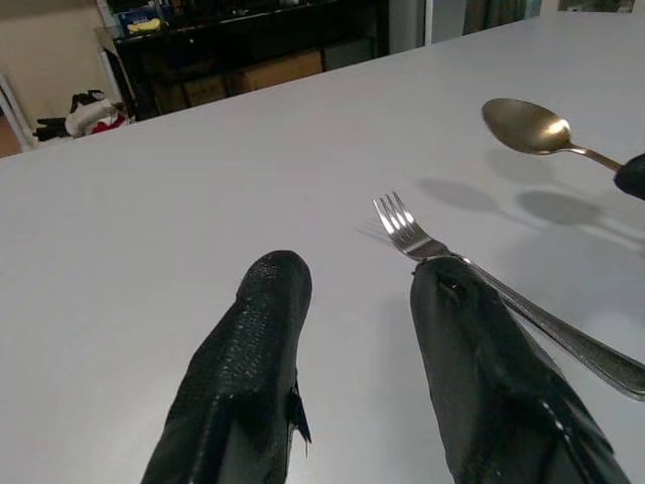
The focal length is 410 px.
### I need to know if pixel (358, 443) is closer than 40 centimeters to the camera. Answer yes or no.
Yes

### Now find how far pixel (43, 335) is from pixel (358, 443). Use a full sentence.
The estimated distance from pixel (43, 335) to pixel (358, 443) is 20.3 centimeters.

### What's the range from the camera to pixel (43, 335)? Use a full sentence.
Relative to the camera, pixel (43, 335) sits at a depth of 24.9 centimeters.

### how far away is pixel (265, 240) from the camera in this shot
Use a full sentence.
The estimated depth of pixel (265, 240) from the camera is 30.2 centimeters.

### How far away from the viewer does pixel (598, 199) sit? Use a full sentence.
The distance from the camera to pixel (598, 199) comes out to 30.1 centimeters.

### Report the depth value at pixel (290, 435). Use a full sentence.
Looking through the camera, pixel (290, 435) is about 8.1 centimeters away.

